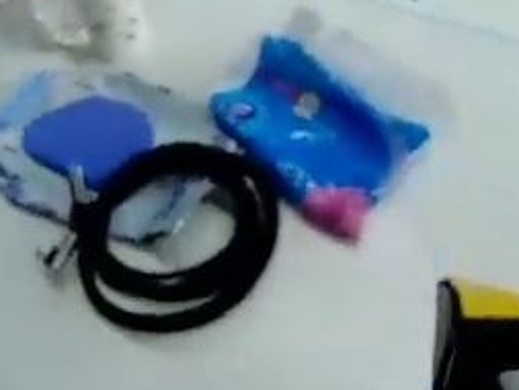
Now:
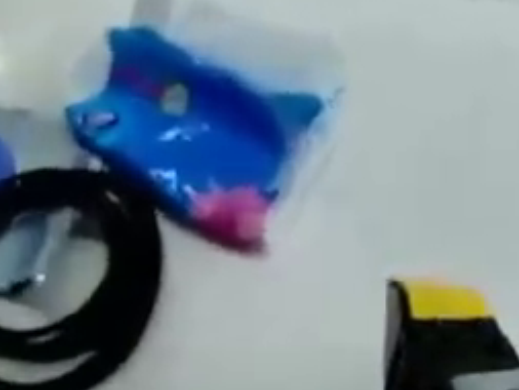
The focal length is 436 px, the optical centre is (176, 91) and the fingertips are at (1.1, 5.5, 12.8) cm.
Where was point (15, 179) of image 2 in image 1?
[157, 148]
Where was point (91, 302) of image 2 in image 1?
[212, 260]
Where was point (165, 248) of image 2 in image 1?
[281, 226]
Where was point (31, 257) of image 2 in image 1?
[166, 215]
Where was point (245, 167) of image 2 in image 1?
[356, 173]
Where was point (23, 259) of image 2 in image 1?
[158, 215]
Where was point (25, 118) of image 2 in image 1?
[167, 95]
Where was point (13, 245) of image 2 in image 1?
[148, 203]
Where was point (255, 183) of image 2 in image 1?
[362, 188]
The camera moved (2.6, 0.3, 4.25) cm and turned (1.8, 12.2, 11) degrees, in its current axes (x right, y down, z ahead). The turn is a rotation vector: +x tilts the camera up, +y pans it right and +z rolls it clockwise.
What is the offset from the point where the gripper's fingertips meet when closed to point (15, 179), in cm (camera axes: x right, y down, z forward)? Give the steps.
Match in image 1: (157, 148)
Lens distortion: too large to triangulate
Estimated depth ≈ 20.0 cm
Right of the camera ≈ -7.9 cm
Down from the camera ≈ 4.3 cm
Offset = (right, down, depth) − fingertips = (-7.9, 4.3, 20.0) − (1.1, 5.5, 12.8) = (-9.0, -1.2, 7.2) cm
Would the fingertips close on that exact spot? no
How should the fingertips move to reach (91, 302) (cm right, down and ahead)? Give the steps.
Match in image 1: (212, 260)
Lens distortion: too large to triangulate
Estimated depth ≈ 15.4 cm
Right of the camera ≈ -3.3 cm
Down from the camera ≈ 8.3 cm
Offset = (right, down, depth) − fingertips = (-3.3, 8.3, 15.4) − (1.1, 5.5, 12.8) = (-4.4, 2.8, 2.6) cm
Would the fingertips close on that exact spot? no
